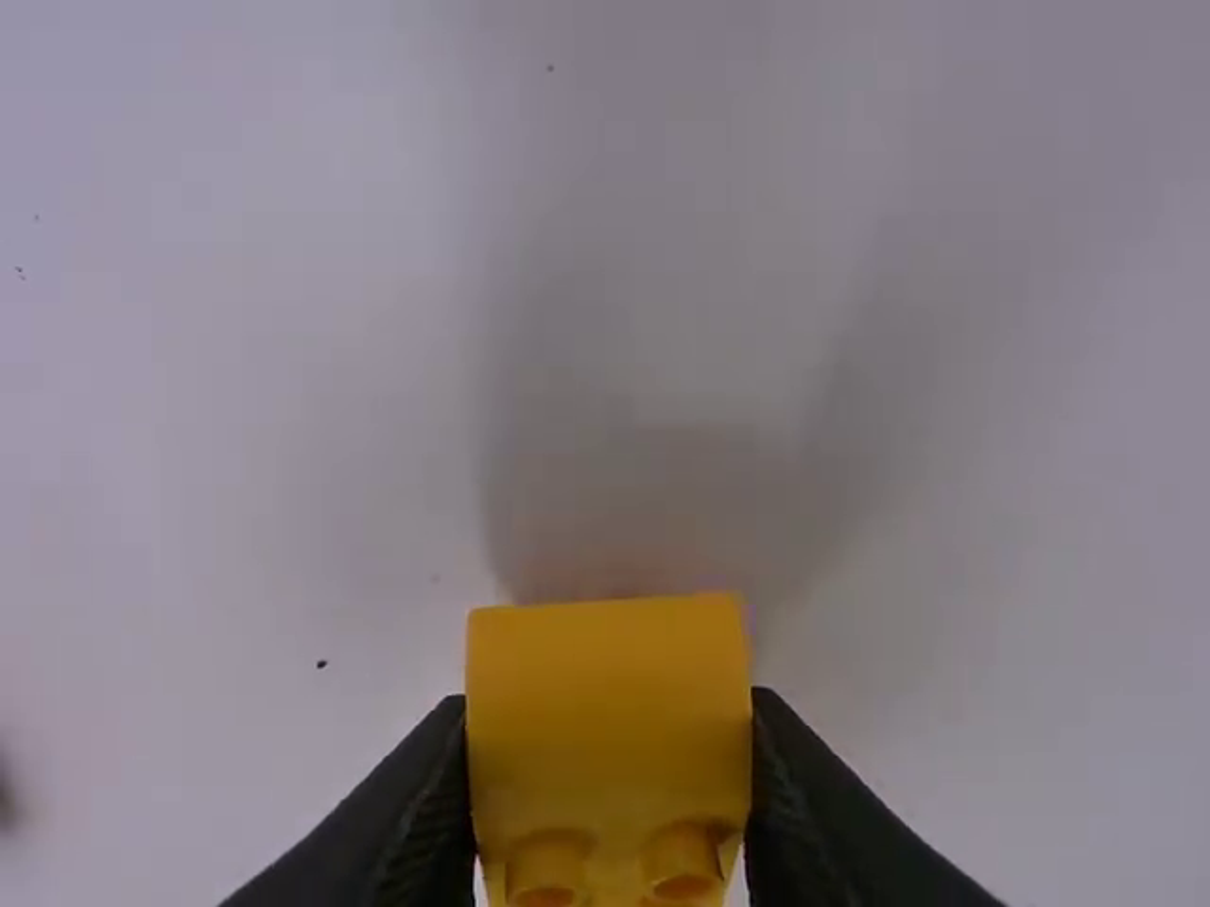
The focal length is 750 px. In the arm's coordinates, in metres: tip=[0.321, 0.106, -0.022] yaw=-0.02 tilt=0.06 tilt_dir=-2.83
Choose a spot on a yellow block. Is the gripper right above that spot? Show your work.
Yellow block: at (607, 707)
Spot straight below the gripper: (612, 734)
Error right in the picture ≈ 0.000 m
Error up in the picture ≈ 0.015 m
Picture right, in the arm's axes = (cos(yaw), sin(yaw)) = (cos(-0.02), sin(-0.02)) = (1.000, -0.020)
Picture up, in the arm's axes = (-sin(yaw), cos(yaw)) = (0.020, 1.000)
Move = error right × picture right + error up × picture up = 0.000 × (1.000, -0.020) + 0.015 × (0.020, 1.000) = (0.000, 0.015) m
Goal = tip + move = (0.321, 0.106) + (0.000, 0.015) = (0.321, 0.121) m
Distance to move = √(0.000² + 0.015²) = 0.015 m
Lined up (within 0.02 m)? 0.015 < 0.02, so yes
